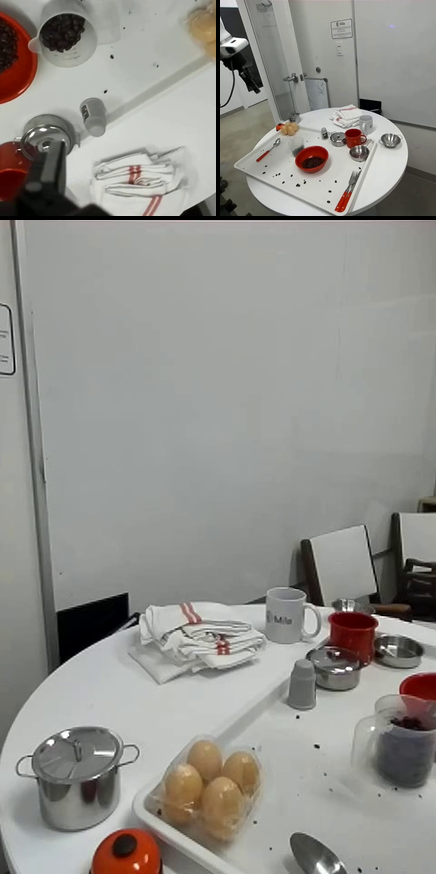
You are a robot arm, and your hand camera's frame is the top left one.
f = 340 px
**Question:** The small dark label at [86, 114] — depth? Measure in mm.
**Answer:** Somewhere near 617 mm.

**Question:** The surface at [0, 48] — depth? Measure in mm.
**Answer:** Somewhere near 524 mm.

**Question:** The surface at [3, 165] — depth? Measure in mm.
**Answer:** Somewhere near 611 mm.

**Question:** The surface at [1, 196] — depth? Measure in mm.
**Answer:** Somewhere near 643 mm.

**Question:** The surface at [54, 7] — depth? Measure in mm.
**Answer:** Somewhere near 486 mm.

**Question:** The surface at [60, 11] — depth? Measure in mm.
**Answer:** Somewhere near 469 mm.

